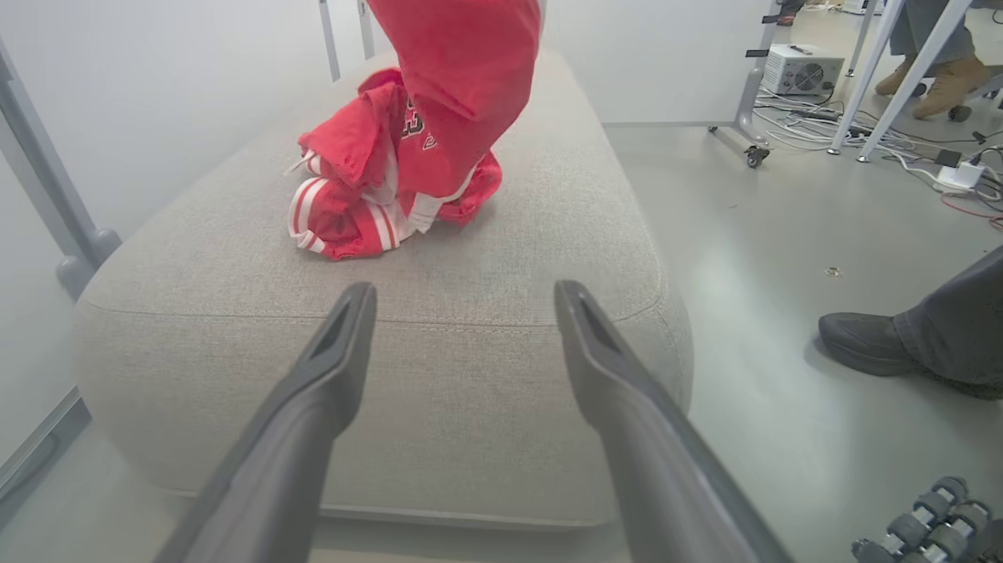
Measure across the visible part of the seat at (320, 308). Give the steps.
True size ≈ 49.7 cm
Edges: (74, 334), (667, 272)
Size in the image = √((667 - 74)² + (334 - 272)²) = 596 px
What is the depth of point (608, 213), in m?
0.41
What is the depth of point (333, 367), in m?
0.08
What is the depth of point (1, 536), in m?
0.50
